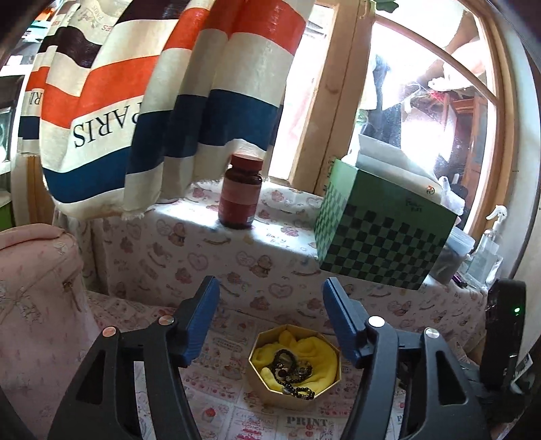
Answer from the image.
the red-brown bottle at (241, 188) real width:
5.3 centimetres
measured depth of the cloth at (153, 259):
31.6 centimetres
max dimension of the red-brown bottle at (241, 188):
10.5 centimetres
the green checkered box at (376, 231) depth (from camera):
22.7 centimetres
